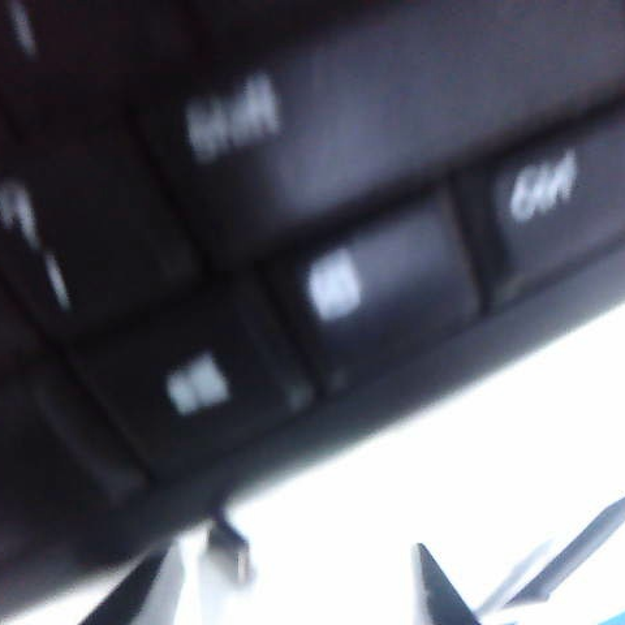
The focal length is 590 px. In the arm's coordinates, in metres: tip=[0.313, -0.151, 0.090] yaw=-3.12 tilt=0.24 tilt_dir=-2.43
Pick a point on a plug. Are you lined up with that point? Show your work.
Plug: pixel (227, 548)
Where the gripper would land: (287, 523)
Gap right in the image ≈ -0.010 m
Gap up in the image ≈ 0.000 m
Image right, in the arm's axes = (cos(yaw), sin(yaw)) = (cos(-3.12), sin(-3.12)) = (-1.000, -0.022)
Image up, in the arm's axes = (-sin(yaw), cos(yaw)) = (0.022, -1.000)
Move = gap right · image right + gap up · image up = -0.010 · (-1.000, -0.022) + 0.000 · (0.022, -1.000) = (0.010, 0.000) m
Goal = tip + move = (0.313, -0.151) + (0.010, 0.000) = (0.323, -0.151) m
Length of the move = √(0.010² + 0.000²) = 0.010 m
Lined up (within 0.02 m)? 0.010 < 0.02, so yes
